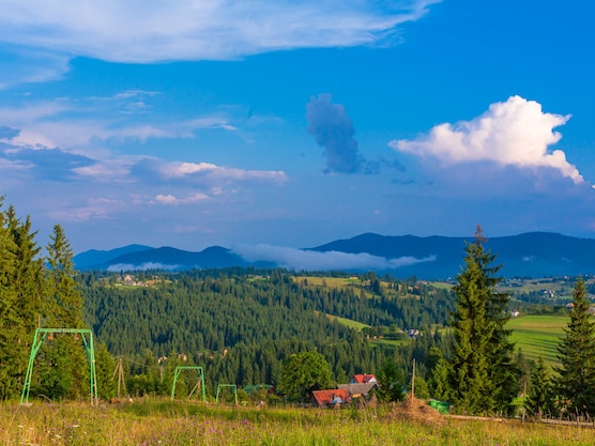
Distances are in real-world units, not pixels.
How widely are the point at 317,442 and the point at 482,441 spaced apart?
116 inches

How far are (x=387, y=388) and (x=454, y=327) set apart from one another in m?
37.2

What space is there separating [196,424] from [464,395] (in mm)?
28398

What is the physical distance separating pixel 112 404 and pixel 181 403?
2349 millimetres

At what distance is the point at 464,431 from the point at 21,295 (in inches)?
1618

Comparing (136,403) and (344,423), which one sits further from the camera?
(136,403)

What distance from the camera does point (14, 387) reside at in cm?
3816

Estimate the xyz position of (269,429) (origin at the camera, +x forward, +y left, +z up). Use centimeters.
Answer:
(1105, 51, -371)

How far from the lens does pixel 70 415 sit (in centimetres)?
1295

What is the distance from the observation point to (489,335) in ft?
125

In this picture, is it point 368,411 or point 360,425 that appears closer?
point 360,425

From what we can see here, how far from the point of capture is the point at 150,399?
25391mm

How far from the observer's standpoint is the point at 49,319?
54.8 meters

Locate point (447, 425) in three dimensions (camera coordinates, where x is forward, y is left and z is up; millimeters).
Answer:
(13047, -3191, -4290)

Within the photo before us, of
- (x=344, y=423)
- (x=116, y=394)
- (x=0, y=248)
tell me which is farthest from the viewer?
(x=116, y=394)

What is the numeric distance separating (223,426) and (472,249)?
32.5 m

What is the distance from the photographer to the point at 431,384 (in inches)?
2780

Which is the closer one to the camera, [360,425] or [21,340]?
[360,425]

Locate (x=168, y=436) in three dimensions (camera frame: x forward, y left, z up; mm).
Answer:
(10110, 2119, -3518)

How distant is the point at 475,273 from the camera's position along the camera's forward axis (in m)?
39.8

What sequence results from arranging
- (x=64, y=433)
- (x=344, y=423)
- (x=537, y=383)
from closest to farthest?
(x=64, y=433), (x=344, y=423), (x=537, y=383)

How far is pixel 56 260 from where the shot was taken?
5816cm

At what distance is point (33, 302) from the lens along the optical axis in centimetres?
4672
